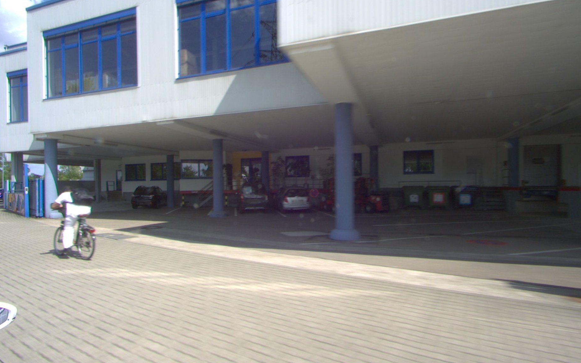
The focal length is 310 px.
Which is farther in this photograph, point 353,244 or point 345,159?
point 345,159

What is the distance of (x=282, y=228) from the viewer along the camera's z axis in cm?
1295

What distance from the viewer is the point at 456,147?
20721mm

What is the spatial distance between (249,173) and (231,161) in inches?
130

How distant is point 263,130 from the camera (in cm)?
1627

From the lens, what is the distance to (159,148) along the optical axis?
23041mm

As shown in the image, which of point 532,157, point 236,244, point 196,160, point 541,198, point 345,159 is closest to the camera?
point 236,244

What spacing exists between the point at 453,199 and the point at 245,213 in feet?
42.3

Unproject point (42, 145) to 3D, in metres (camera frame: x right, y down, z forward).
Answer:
(-15.86, -2.21, 19.96)

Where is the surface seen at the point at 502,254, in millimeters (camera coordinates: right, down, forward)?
(4871, 1617, 7104)

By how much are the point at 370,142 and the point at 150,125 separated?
12248 millimetres

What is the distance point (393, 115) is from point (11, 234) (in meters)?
14.6

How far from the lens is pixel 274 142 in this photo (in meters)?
20.8

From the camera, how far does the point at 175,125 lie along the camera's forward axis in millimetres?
13694

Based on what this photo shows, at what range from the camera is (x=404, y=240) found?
31.4 feet

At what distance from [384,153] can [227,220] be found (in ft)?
41.1

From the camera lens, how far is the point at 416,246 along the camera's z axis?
27.2 feet

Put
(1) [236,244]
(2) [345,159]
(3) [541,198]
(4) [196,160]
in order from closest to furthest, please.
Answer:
(1) [236,244] < (2) [345,159] < (3) [541,198] < (4) [196,160]

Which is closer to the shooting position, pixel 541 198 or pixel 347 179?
pixel 347 179

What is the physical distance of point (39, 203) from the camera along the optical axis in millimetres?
16541

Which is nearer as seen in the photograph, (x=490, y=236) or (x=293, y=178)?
(x=490, y=236)

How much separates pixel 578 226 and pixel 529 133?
20.0 feet

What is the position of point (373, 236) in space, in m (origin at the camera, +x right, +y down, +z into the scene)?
(2.87, 1.85, 10.78)
